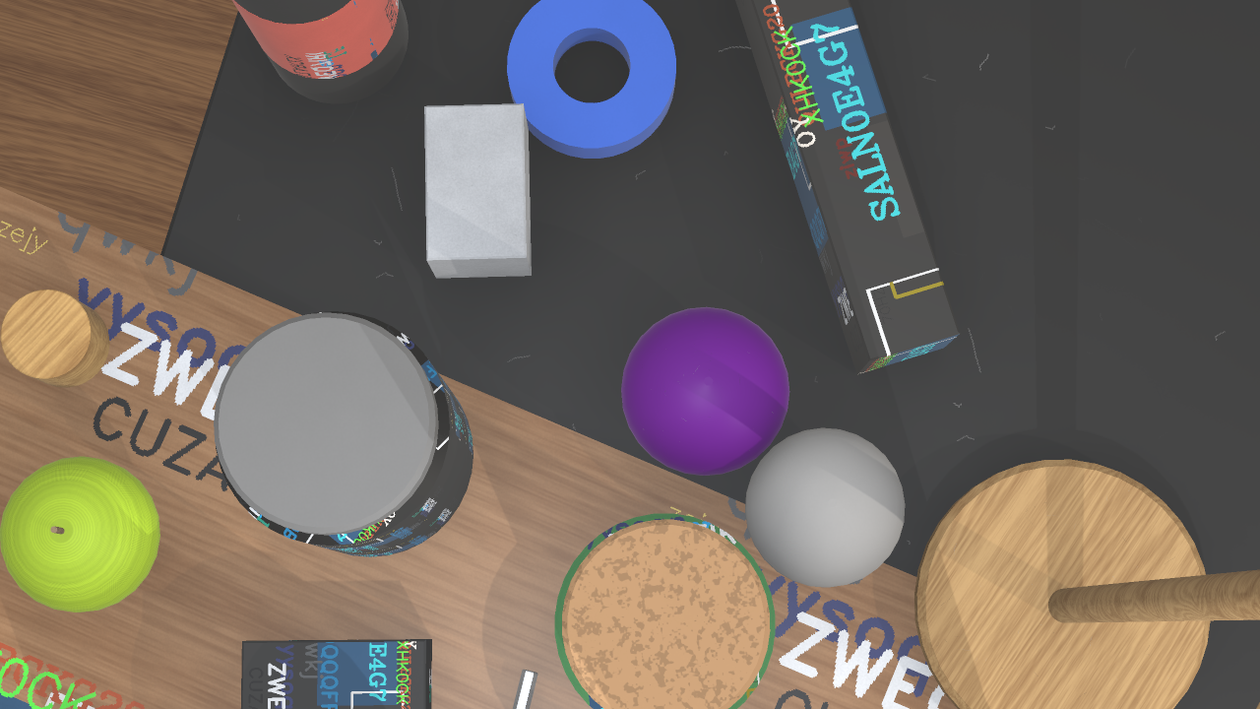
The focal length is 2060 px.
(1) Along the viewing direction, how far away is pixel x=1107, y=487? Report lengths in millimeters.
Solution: About 828mm.
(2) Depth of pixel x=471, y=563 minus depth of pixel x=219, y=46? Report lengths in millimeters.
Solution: About -985mm.
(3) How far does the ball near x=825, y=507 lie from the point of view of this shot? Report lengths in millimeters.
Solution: About 778mm.
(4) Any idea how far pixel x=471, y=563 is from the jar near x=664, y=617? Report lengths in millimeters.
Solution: About 145mm.
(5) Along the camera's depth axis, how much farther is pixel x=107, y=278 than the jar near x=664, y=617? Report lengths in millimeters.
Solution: About 138mm.
